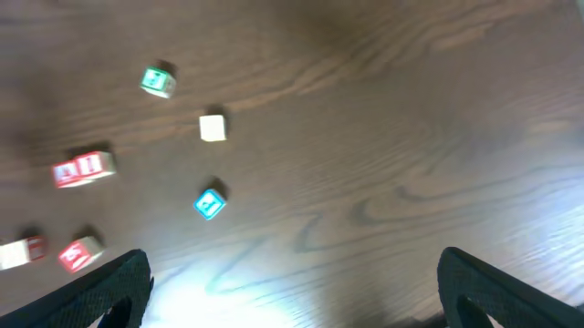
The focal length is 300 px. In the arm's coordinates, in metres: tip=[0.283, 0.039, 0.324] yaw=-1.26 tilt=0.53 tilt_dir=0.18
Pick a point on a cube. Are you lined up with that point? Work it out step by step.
Cube: at (159, 82)
Going straight down, the gripper lands at: (272, 209)
Offset right in the image ~ -0.157 m
Offset up in the image ~ 0.172 m
Image right, in the arm's axes = (cos(yaw), sin(yaw)) = (cos(-1.26), sin(-1.26)) = (0.306, -0.952)
Image up, in the arm's axes = (-sin(yaw), cos(yaw)) = (0.952, 0.306)
Move = offset right * image right + offset up * image up = -0.157 * (0.306, -0.952) + 0.172 * (0.952, 0.306) = (0.116, 0.202) m
Target = tip + move = (0.283, 0.039) + (0.116, 0.202) = (0.399, 0.241) m
Length of the move = sqrt(0.116**2 + 0.202**2) = 0.233 m
Lined up (within 0.02 m)? 0.233 >= 0.02, so no
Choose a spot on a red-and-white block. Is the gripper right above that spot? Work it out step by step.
Red-and-white block: at (84, 250)
Going straight down, the gripper lands at: (272, 209)
Offset right in the image ~ -0.242 m
Offset up in the image ~ -0.051 m
Image right, in the arm's axes = (cos(yaw), sin(yaw)) = (cos(-1.26), sin(-1.26)) = (0.306, -0.952)
Image up, in the arm's axes = (-sin(yaw), cos(yaw)) = (0.952, 0.306)
Move = offset right * image right + offset up * image up = -0.242 * (0.306, -0.952) + (-0.051) * (0.952, 0.306) = (-0.123, 0.215) m
Target = tip + move = (0.283, 0.039) + (-0.123, 0.215) = (0.160, 0.254) m
Length of the move = sqrt((-0.123)**2 + 0.215**2) = 0.248 m
Lined up (within 0.02 m)? 0.248 >= 0.02, so no
